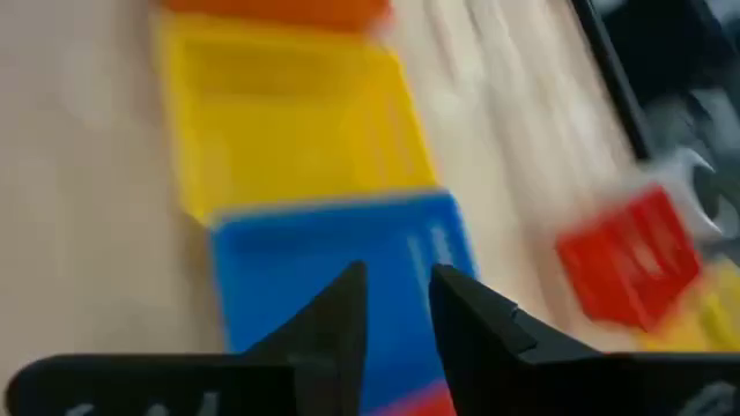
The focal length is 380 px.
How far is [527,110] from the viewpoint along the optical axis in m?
0.430

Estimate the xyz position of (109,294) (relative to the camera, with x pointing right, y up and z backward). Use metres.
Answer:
(-0.138, -0.045, -0.199)

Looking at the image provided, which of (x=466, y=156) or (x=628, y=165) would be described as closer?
(x=466, y=156)

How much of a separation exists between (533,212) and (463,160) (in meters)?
0.097

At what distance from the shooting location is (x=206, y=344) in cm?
21.2

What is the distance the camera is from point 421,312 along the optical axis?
0.273 meters

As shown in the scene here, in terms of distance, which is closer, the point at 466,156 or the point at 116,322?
the point at 116,322

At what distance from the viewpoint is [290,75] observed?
0.260 metres

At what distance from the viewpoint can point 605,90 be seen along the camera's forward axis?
1.752 ft

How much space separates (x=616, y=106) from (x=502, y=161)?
29.0cm

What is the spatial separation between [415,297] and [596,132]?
14.96 inches

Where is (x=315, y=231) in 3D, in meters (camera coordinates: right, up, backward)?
(-0.032, -0.013, -0.227)

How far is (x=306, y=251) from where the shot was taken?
0.246m

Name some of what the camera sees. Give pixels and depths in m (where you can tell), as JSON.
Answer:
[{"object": "blue basket", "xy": [346, 266]}, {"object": "yellow basket", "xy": [289, 116], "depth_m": 0.278}]

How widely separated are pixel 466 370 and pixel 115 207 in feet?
0.706

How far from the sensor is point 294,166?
0.880 feet

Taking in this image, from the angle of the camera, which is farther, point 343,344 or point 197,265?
point 197,265

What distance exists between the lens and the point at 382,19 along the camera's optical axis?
281 millimetres
